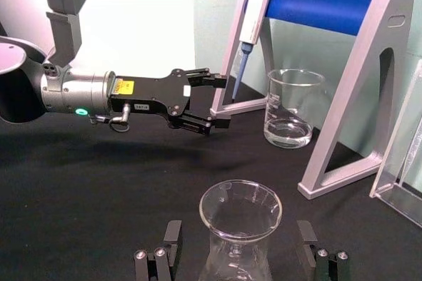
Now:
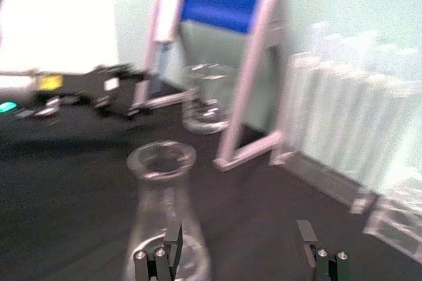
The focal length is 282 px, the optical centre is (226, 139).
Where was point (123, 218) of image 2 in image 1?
[187, 246]
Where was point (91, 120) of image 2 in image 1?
[164, 127]
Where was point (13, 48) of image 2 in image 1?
[105, 48]
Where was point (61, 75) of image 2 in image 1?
[136, 80]
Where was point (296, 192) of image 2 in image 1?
[405, 242]
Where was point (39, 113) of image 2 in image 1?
[110, 120]
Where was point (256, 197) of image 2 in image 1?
[349, 242]
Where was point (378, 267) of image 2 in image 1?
out of view
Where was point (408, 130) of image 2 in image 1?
out of view
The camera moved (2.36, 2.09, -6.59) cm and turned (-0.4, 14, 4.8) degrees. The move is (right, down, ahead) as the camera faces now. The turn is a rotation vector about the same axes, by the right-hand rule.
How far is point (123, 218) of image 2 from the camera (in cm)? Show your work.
Match in image 1: (187, 246)
Lens distortion: small
Corrected for the turn = (187, 246) rotated by (0.4, -14, -4.8) degrees = (123, 256)
Shift in y = 256 - 218 = 38 px
Pixels from centre = 256 - 139 = 117 px
Depth = (focal length · move down - pixels from centre · move ahead) / shift = (282 · 2.09 - 117 · (-6.59)) / 38 = (589.38 - (-771.03)) / 38 = 1360.41 / 38 = 35.8 cm
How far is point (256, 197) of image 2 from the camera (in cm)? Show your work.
Match in image 1: (349, 242)
Lens distortion: small
Corrected for the turn = (349, 242) rotated by (0.4, -14, -4.8) degrees = (281, 225)
Shift in y = 225 - 197 = 28 px
Pixels from centre = 225 - 139 = 86 px
Depth = (focal length · move down - pixels from centre · move ahead) / shift = (282 · 2.09 - 86 · (-6.59)) / 28 = (589.38 - (-566.74)) / 28 = 1156.12 / 28 = 41.3 cm
